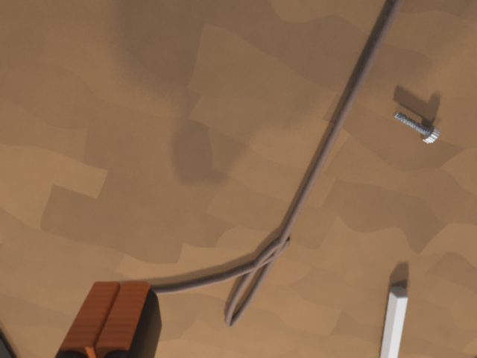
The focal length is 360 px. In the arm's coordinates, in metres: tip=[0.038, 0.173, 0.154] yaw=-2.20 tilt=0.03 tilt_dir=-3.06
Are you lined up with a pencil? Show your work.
Pencil: pixel (4, 349)
Where the gripper would land: (156, 218)
Offset right in the picture: about -0.095 m
Offset up in the picture: about -0.082 m
Picture right, in the arm's axes = (cos(yaw), sin(yaw)) = (cos(-2.20), sin(-2.20)) = (-0.589, -0.808)
Picture up, in the arm's axes = (-sin(yaw), cos(yaw)) = (0.808, -0.589)
Move = offset right * picture right + offset up * picture up = -0.095 * (-0.589, -0.808) + (-0.082) * (0.808, -0.589) = (-0.010, 0.125) m
Goal = tip + move = (0.038, 0.173) + (-0.010, 0.125) = (0.028, 0.298) m
Distance to move = sqrt((-0.010)^2 + 0.125^2) = 0.125 m
Lined up (within 0.02 m)? 0.125 >= 0.02, so no
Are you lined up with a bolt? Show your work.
Bolt: pixel (425, 131)
Where the gripper would land: (156, 218)
Offset right in the picture: about 0.117 m
Offset up in the picture: about 0.043 m
Picture right, in the arm's axes = (cos(yaw), sin(yaw)) = (cos(-2.20), sin(-2.20)) = (-0.589, -0.808)
Picture up, in the arm's axes = (-sin(yaw), cos(yaw)) = (0.808, -0.589)
Move = offset right * picture right + offset up * picture up = 0.117 * (-0.589, -0.808) + 0.043 * (0.808, -0.589) = (-0.034, -0.120) m
Goal = tip + move = (0.038, 0.173) + (-0.034, -0.120) = (0.004, 0.053) m
Distance to move = sqrt((-0.034)^2 + (-0.120)^2) = 0.125 m
Lined up (within 0.02 m)? 0.125 >= 0.02, so no
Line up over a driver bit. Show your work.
Driver bit: pixel (394, 321)
Where the gripper would land: (156, 218)
Offset right in the picture: about 0.122 m
Offset up in the picture: about -0.064 m
Picture right, in the arm's axes = (cos(yaw), sin(yaw)) = (cos(-2.20), sin(-2.20)) = (-0.589, -0.808)
Picture up, in the arm's axes = (-sin(yaw), cos(yaw)) = (0.808, -0.589)
Move = offset right * picture right + offset up * picture up = 0.122 * (-0.589, -0.808) + (-0.064) * (0.808, -0.589) = (-0.124, -0.061) m
Goal = tip + move = (0.038, 0.173) + (-0.124, -0.061) = (-0.086, 0.112) m
Distance to move = sqrt((-0.124)^2 + (-0.061)^2) = 0.138 m
Lined up before moving (within 0.02 m)? 0.138 >= 0.02, so no
